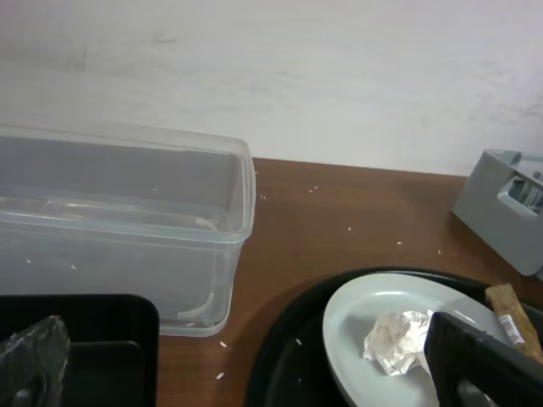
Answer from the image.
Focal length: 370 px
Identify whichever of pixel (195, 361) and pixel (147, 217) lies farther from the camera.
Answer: pixel (147, 217)
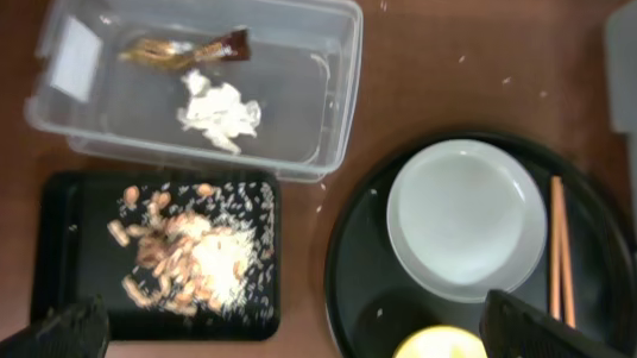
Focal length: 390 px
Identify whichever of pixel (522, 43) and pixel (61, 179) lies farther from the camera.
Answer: pixel (522, 43)
